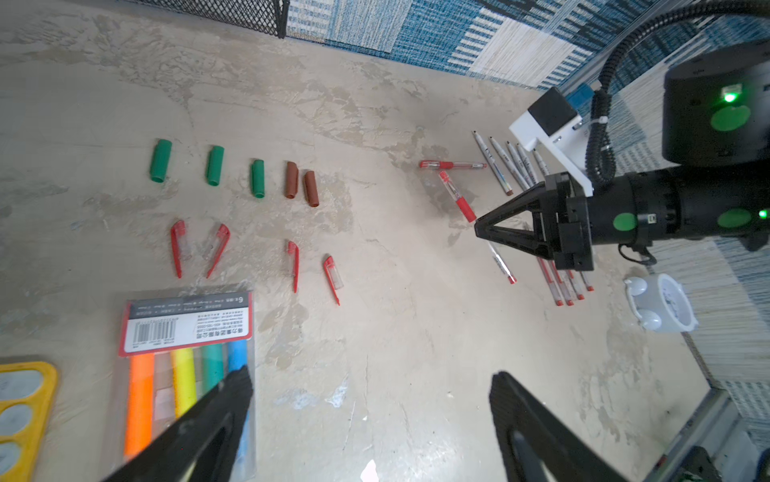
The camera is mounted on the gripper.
[INFO] lateral gap to the brown cap at (311, 189) (cm; use signs: + is right): -7.2
[INFO] fingertip plane to the brown cap at (311, 189) (cm): 24.7
